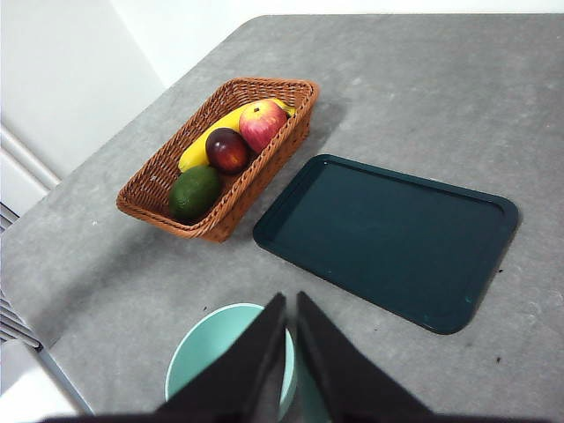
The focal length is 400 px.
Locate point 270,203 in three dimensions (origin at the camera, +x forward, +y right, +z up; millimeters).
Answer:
(535, -25, 10)

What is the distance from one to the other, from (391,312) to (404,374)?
5.8 cm

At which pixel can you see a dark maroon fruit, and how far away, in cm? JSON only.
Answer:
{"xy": [226, 149], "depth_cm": 54.3}

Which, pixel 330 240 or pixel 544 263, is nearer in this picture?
pixel 544 263

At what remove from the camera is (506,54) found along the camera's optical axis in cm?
56.6

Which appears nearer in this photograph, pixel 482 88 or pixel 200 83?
pixel 482 88

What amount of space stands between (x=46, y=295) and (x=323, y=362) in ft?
1.982

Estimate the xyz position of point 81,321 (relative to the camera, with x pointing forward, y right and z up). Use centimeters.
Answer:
(51.0, -26.5, -14.2)

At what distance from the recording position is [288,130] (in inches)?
20.57

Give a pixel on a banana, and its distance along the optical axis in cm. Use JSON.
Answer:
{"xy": [194, 155], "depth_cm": 57.8}

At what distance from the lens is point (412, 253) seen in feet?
1.346

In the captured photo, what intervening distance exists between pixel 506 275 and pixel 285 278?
219 mm

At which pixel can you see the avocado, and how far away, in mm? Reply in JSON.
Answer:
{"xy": [196, 191], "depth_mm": 516}

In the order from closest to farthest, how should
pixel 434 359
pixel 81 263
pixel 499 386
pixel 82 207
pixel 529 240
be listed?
pixel 499 386 < pixel 434 359 < pixel 529 240 < pixel 81 263 < pixel 82 207

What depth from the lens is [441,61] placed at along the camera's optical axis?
0.606m

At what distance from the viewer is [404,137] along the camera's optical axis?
1.735 ft

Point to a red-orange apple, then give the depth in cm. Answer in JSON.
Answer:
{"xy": [262, 125], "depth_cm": 53.8}

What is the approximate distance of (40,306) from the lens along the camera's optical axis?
0.554 metres

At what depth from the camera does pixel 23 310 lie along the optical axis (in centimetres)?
56.1

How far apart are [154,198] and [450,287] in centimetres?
41.7

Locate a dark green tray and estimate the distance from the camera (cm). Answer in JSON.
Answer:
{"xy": [389, 238], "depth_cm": 43.1}

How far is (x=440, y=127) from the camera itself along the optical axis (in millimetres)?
518
